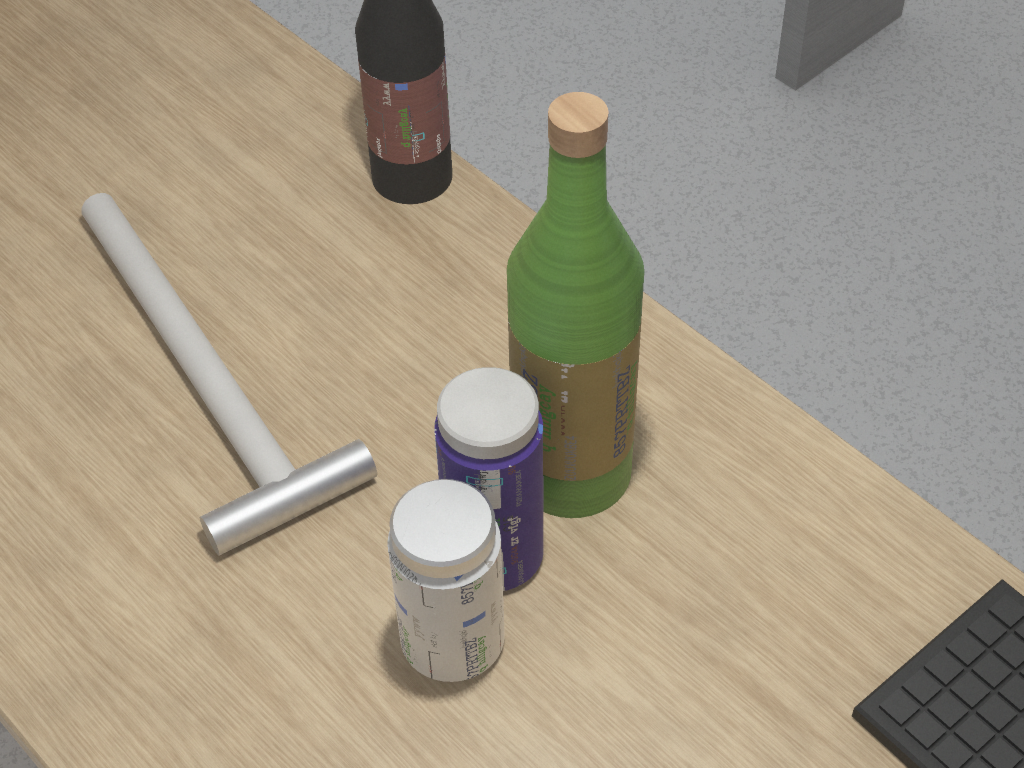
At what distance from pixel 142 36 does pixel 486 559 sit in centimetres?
65.1

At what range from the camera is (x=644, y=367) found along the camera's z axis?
1114 millimetres

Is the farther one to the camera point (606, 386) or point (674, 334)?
point (674, 334)

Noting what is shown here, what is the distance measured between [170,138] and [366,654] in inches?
18.90

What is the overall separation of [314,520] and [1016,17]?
175.7cm

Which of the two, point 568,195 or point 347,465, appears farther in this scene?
point 347,465

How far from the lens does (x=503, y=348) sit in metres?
1.126

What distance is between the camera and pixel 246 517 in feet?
3.323

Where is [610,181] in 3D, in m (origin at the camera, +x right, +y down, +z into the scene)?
(0.132, -0.272, 2.237)

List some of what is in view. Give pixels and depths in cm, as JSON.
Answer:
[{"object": "bottle", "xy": [578, 317], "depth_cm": 89.2}]

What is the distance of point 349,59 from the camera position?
2405 mm

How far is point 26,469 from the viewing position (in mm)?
1069

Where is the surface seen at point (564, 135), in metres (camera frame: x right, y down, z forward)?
(0.026, -0.123, 0.822)

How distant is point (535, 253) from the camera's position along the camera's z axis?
88.7 centimetres

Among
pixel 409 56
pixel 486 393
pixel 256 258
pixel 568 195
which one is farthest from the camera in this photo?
pixel 256 258

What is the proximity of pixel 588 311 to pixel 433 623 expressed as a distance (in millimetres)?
191

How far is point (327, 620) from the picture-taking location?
0.994 meters

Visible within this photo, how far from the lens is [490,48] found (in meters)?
2.415
